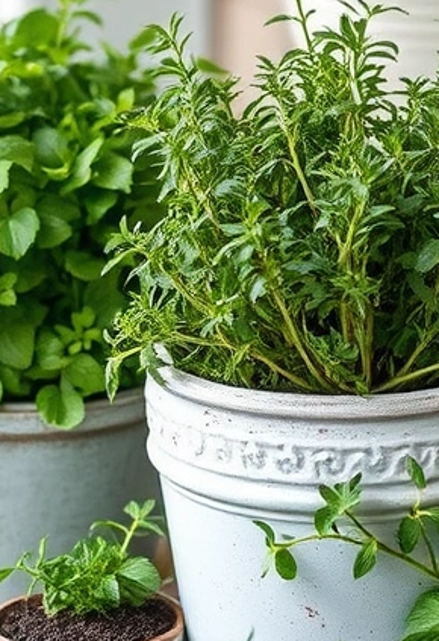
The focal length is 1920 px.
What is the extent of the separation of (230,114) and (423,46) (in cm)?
87

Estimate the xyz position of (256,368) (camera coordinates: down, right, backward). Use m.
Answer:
(0.02, 0.02, -0.99)

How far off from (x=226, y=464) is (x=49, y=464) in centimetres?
22

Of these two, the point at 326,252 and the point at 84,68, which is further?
the point at 84,68

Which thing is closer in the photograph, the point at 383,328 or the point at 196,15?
the point at 383,328

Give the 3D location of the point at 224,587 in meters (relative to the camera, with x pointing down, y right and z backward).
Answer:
(0.14, 0.00, -0.99)

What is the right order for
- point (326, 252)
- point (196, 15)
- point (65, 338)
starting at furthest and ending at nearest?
point (196, 15) → point (65, 338) → point (326, 252)

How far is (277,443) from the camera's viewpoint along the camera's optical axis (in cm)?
94

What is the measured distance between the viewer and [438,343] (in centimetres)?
98

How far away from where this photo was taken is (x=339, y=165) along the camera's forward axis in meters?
0.94

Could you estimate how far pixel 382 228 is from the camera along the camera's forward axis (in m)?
0.94

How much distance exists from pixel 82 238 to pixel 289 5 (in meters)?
1.18

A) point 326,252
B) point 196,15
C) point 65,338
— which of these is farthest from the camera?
point 196,15

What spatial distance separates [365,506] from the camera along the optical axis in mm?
949

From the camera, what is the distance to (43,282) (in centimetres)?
115

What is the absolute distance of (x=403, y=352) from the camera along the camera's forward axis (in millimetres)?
966

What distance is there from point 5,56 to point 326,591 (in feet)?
1.43

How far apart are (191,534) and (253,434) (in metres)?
0.09

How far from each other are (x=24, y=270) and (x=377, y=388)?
27 centimetres

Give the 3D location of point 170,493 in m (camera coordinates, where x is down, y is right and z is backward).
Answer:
(0.09, -0.03, -1.02)

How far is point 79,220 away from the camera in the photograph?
3.77 feet

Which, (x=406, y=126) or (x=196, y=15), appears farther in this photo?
(x=196, y=15)

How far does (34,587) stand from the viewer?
1.07 m
